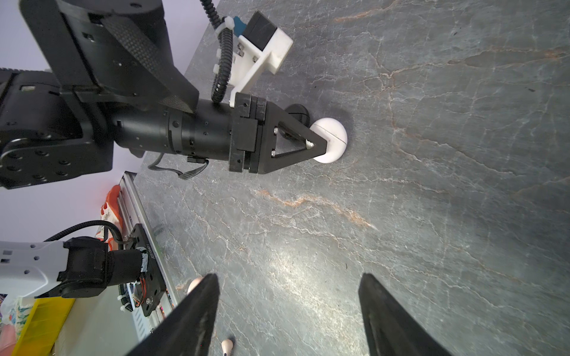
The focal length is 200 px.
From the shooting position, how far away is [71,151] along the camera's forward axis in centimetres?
14.8

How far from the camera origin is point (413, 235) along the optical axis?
192mm

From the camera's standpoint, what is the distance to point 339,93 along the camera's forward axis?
0.270 metres

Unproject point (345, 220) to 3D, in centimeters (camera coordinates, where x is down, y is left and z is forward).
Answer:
(5.3, -6.5, 23.0)

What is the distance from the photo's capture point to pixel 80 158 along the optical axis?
155 millimetres

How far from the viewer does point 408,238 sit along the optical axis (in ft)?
0.637

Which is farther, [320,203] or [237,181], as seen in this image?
[237,181]

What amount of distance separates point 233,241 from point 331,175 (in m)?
0.183

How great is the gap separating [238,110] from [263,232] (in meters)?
0.178

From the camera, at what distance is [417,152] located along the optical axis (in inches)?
8.09

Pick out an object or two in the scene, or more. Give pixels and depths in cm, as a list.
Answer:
- black base plate (154, 296): 38.5 cm

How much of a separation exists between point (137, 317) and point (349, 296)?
45.8 cm

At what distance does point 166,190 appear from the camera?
1.539 feet

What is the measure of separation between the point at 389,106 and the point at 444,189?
0.100 metres

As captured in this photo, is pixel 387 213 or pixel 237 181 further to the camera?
pixel 237 181

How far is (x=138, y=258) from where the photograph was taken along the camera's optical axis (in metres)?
0.414

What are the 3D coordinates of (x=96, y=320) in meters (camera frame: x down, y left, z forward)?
(0.355, 0.485, 0.506)

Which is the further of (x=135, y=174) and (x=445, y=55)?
(x=135, y=174)
